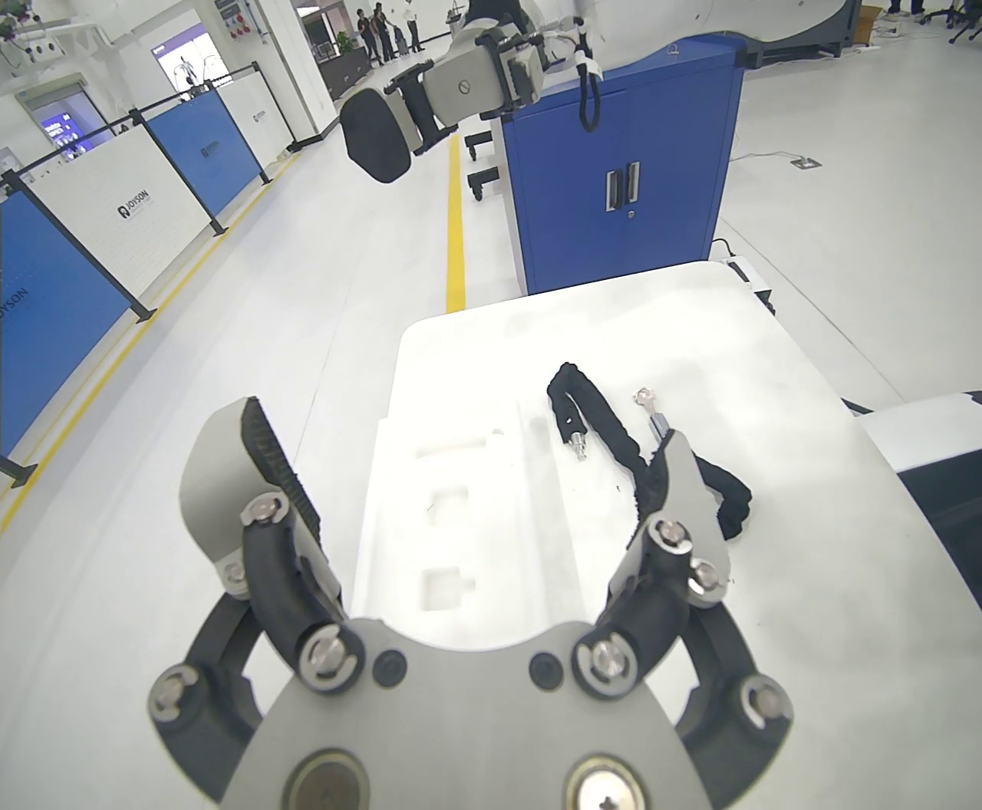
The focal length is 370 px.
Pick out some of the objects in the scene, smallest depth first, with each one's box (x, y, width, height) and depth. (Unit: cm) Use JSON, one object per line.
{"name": "black sleeved cable", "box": [547, 362, 205, 178], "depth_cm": 50.9}
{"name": "blue metal cabinet", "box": [503, 36, 240, 257], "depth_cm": 105.4}
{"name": "white barrier panel", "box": [31, 127, 178, 168], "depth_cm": 264.6}
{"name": "blue barrier panel", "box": [147, 91, 113, 124], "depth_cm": 342.3}
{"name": "white barrier panel", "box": [217, 72, 76, 96], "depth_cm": 415.6}
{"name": "wall display screen", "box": [152, 24, 77, 67], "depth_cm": 423.2}

